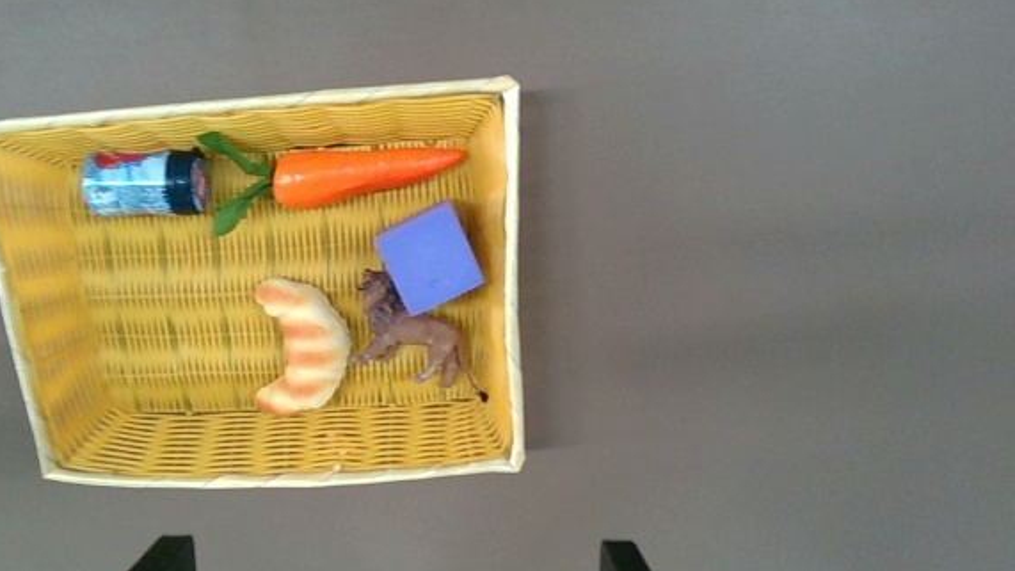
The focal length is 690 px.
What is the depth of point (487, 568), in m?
0.633
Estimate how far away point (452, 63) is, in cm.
51.6
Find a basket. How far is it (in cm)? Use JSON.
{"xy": [144, 342], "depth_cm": 57.9}
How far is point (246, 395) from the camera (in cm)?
59.0
